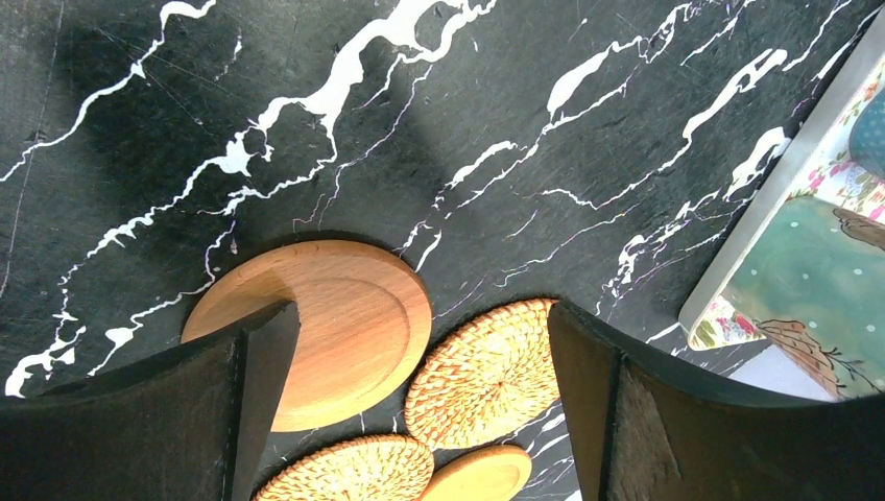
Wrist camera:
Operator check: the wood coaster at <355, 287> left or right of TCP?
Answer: left
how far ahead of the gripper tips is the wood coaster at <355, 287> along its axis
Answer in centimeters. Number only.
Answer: 1.1
